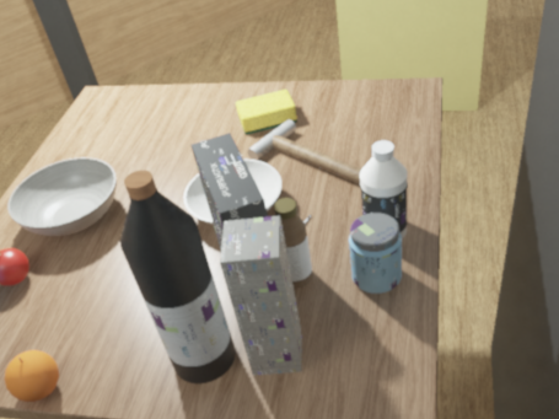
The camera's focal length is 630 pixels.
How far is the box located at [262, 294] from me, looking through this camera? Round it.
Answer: The box located at [262, 294] has a depth from the camera of 0.71 metres.
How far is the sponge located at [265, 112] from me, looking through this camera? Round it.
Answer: The sponge located at [265, 112] has a depth from the camera of 1.23 metres.
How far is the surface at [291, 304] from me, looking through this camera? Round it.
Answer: The surface at [291, 304] has a depth from the camera of 0.76 metres.
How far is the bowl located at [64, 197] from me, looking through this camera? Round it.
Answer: The bowl located at [64, 197] has a depth from the camera of 1.17 metres.
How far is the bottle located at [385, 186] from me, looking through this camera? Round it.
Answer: The bottle located at [385, 186] has a depth from the camera of 0.90 metres.
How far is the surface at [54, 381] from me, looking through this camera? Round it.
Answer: The surface at [54, 381] has a depth from the camera of 0.82 metres.
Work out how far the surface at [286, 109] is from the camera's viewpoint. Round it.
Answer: The distance between the lens and the surface at [286, 109] is 1.24 metres.
